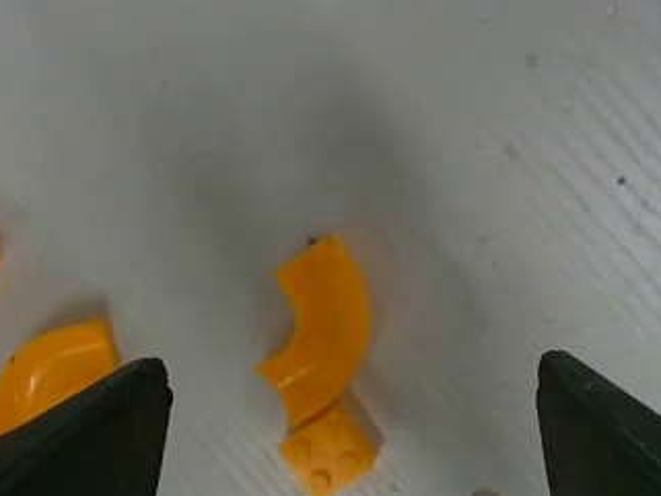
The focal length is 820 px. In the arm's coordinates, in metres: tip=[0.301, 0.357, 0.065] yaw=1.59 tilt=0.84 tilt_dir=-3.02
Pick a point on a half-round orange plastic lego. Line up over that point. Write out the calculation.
Half-round orange plastic lego: at (320, 280)
Where the gripper would land: (376, 344)
Gap right in the picture ≈ -0.013 m
Gap up in the picture ≈ 0.014 m
Picture right, in the arm's axes = (cos(yaw), sin(yaw)) = (cos(1.59), sin(1.59)) = (-0.019, 1.000)
Picture up, in the arm's axes = (-sin(yaw), cos(yaw)) = (-1.000, -0.019)
Move = gap right × picture right + gap up × picture up = -0.013 × (-0.019, 1.000) + 0.014 × (-1.000, -0.019) = (-0.014, -0.013) m
Target = tip + move = (0.301, 0.357) + (-0.014, -0.013) = (0.287, 0.344) m
Distance to move = √((-0.014)² + (-0.013)²) = 0.019 m
Already lined up (within 0.02 m)? 0.019 < 0.02, so yes
